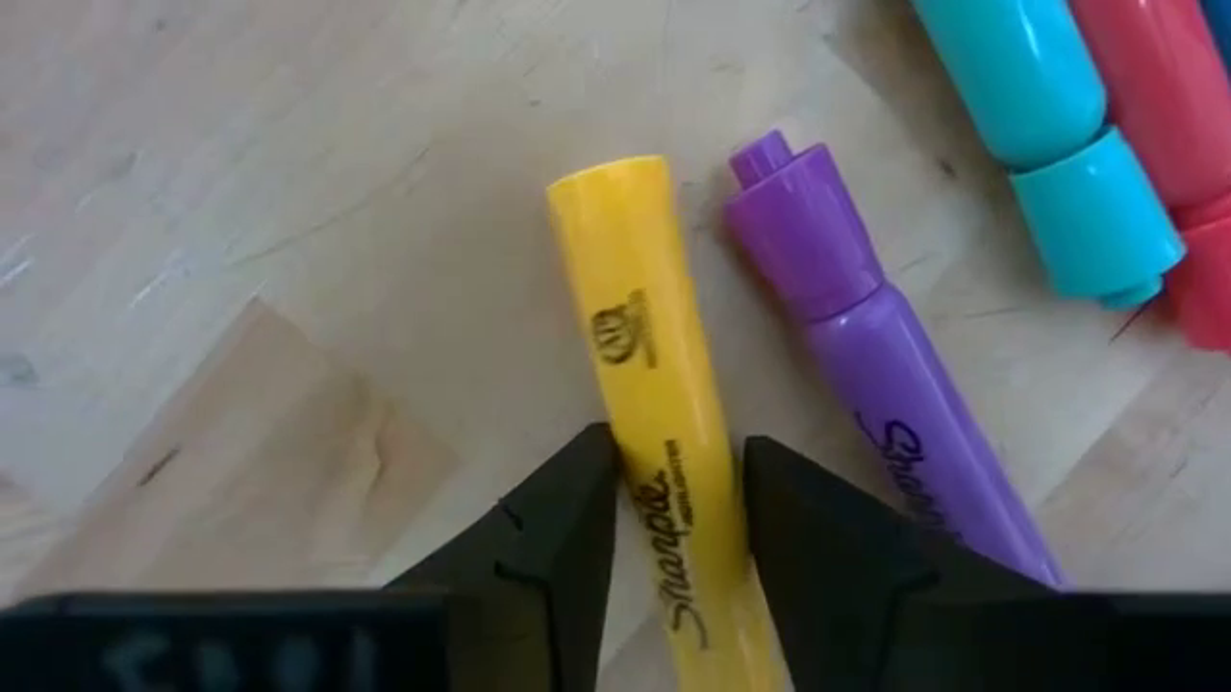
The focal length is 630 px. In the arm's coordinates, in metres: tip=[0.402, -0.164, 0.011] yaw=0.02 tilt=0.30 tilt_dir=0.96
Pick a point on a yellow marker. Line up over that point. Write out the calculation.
Yellow marker: at (645, 402)
Where the gripper would land: (678, 460)
Error right in the picture ~ -0.010 m
Error up in the picture ~ 0.014 m
Picture right, in the arm's axes = (cos(yaw), sin(yaw)) = (cos(0.02), sin(0.02)) = (1.000, 0.020)
Picture up, in the arm's axes = (-sin(yaw), cos(yaw)) = (-0.020, 1.000)
Move = error right * picture right + error up * picture up = -0.010 * (1.000, 0.020) + 0.014 * (-0.020, 1.000) = (-0.010, 0.014) m
Goal = tip + move = (0.402, -0.164) + (-0.010, 0.014) = (0.392, -0.150) m
Length of the move = sqrt((-0.010)**2 + 0.014**2) = 0.017 m
Lined up before the move (within 0.02 m)? 0.017 < 0.02, so yes
